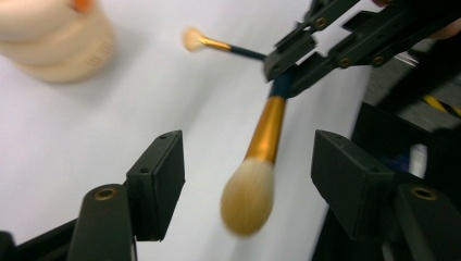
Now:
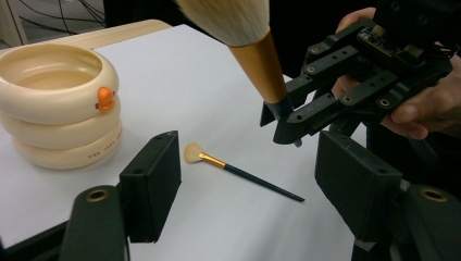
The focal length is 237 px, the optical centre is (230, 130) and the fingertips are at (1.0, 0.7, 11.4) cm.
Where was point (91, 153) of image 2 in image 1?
[93, 61]
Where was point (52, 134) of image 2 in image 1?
[46, 48]
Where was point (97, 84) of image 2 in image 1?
out of view
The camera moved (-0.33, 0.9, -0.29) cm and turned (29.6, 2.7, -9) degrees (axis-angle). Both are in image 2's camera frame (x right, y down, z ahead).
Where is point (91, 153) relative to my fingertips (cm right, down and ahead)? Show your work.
Same point in image 1: (93, 61)
Lens distortion: small, but the shift is too small to rely on once the turn is undone
Depth by eye ≈ 24.4 cm
Right of the camera = (x - centre x) * depth / focal length = (91 - 230) * 24.4 / 237 = -14.3 cm
Down from the camera = (y - centre y) * depth / focal length = (153 - 130) * 24.4 / 237 = 2.4 cm
Offset = (right, down, depth) - fingertips = (-14.3, 2.4, 24.4) - (1.0, 0.7, 11.4) = (-15.3, 1.7, 13.0) cm
Between the fingers? no
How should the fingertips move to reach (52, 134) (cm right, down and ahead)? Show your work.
Same point in image 1: (46, 48)
Lens distortion: small, but the shift is too small to rely on once the turn is undone
Depth by eye ≈ 20.8 cm
Right of the camera ≈ -15.8 cm
Down from the camera ≈ 0.3 cm
Offset = (right, down, depth) - fingertips = (-15.8, 0.3, 20.8) - (1.0, 0.7, 11.4) = (-16.8, -0.4, 9.4) cm
Between the fingers? no
